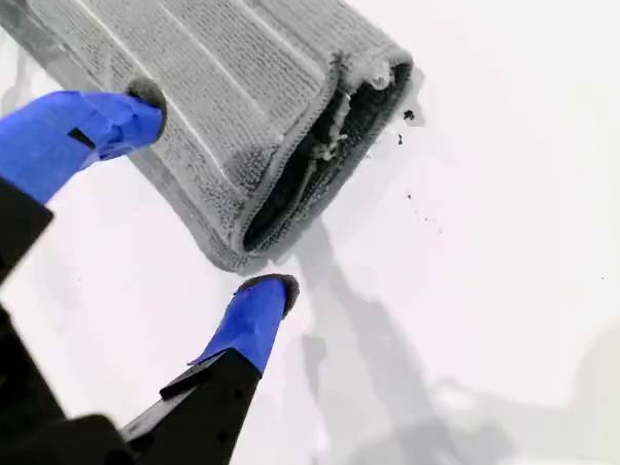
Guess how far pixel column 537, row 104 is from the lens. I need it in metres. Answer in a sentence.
It's 0.143 m away.
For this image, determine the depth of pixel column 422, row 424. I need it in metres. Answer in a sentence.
I'd estimate 0.165 m.
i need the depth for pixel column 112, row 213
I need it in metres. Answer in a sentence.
The camera is 0.262 m from pixel column 112, row 213.
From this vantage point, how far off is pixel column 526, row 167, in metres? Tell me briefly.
About 0.145 m from the camera.
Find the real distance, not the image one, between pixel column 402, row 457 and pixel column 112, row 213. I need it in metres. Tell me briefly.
Looks like 0.194 m.
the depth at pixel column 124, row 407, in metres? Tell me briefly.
Close to 0.257 m.
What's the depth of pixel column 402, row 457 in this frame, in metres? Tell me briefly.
Roughly 0.170 m from the viewpoint.
